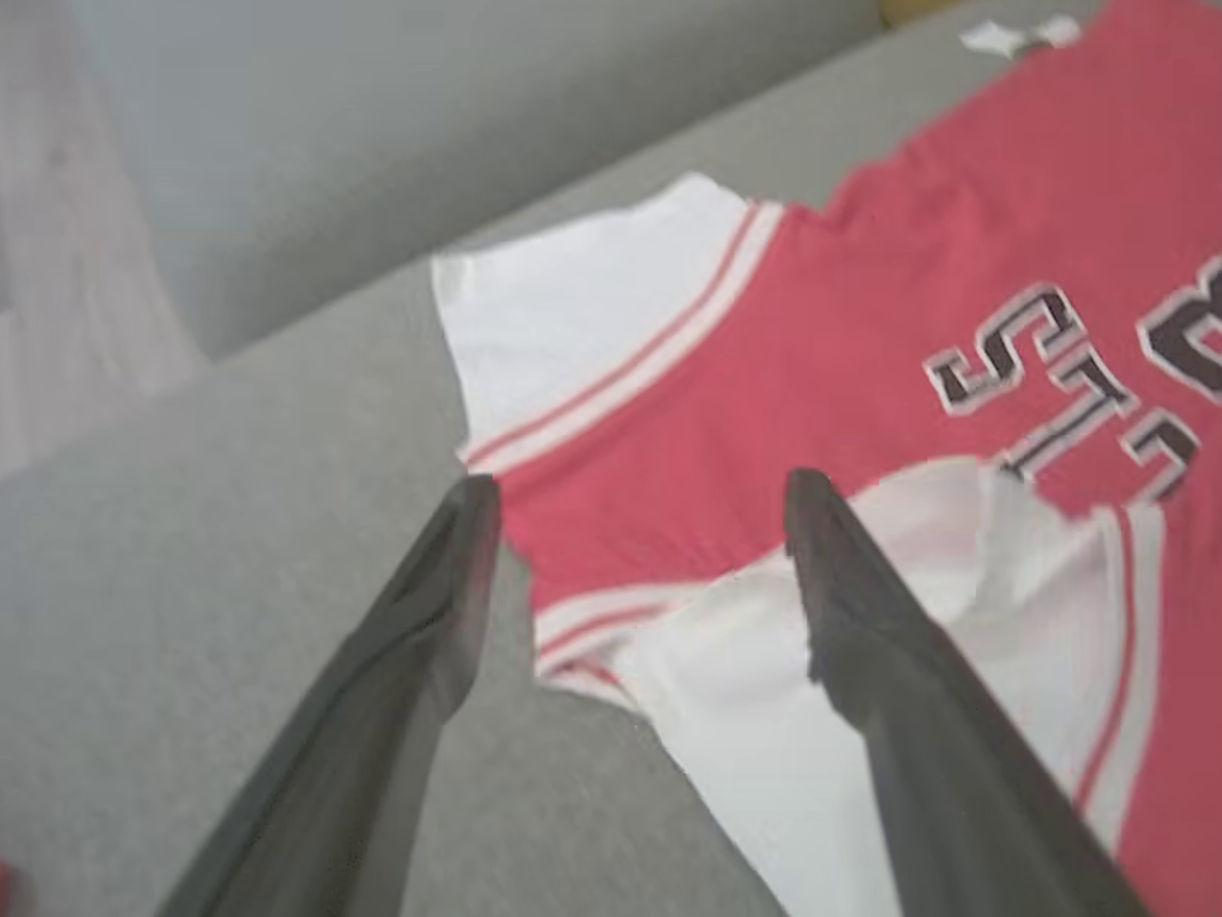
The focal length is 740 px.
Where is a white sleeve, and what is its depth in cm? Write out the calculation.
Position in the image: (559, 298)
Edges: (452, 351), (720, 265)
Size in the image = √((720 - 452)² + (351 - 265)²) = 281 px
Physical size ≈ 11.0 cm
Distance from the camera = focal length · physical size / size in the image = 740 · 11.0 / 281 = 29.0 cm
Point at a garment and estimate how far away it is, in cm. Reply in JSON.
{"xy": [1198, 287], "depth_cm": 25.1}
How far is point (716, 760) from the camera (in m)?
0.19
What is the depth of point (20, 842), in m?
0.20
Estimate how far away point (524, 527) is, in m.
0.23
